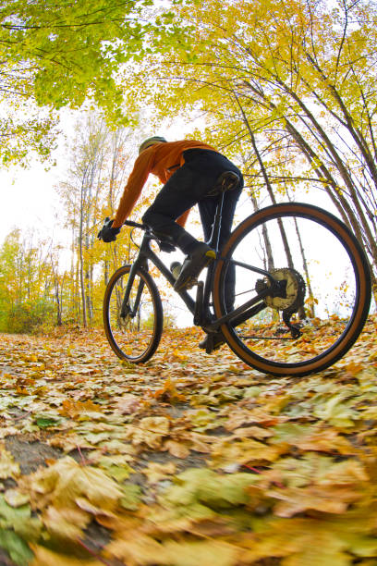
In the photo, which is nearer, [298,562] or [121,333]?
[298,562]

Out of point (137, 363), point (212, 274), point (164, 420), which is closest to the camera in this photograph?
point (164, 420)

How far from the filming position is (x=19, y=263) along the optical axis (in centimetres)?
2952

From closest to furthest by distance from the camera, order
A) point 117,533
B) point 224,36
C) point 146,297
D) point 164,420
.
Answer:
1. point 117,533
2. point 164,420
3. point 146,297
4. point 224,36

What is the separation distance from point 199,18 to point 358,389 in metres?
9.87

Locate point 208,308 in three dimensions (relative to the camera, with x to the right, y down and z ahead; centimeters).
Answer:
(15, 19, 220)

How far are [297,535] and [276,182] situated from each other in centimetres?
837

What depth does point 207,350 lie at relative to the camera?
219 cm

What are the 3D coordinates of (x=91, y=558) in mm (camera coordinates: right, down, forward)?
(-191, 538, 574)

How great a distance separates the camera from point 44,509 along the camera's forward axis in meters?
0.72

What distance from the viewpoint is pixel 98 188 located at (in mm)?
17500

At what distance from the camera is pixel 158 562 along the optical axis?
0.54 m

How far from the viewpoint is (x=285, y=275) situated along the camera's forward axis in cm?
187

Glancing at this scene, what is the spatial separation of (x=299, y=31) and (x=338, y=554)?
30.5 feet

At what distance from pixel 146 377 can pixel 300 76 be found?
25.7 feet

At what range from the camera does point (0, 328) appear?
75.6ft

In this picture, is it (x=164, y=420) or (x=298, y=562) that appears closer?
(x=298, y=562)

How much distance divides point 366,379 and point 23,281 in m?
32.0

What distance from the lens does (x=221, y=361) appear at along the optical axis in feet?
9.43

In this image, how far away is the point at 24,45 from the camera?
4.58m

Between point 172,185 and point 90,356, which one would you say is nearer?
point 172,185

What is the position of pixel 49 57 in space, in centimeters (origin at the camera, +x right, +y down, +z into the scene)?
(-220, -356, 463)

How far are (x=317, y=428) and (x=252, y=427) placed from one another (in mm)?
237
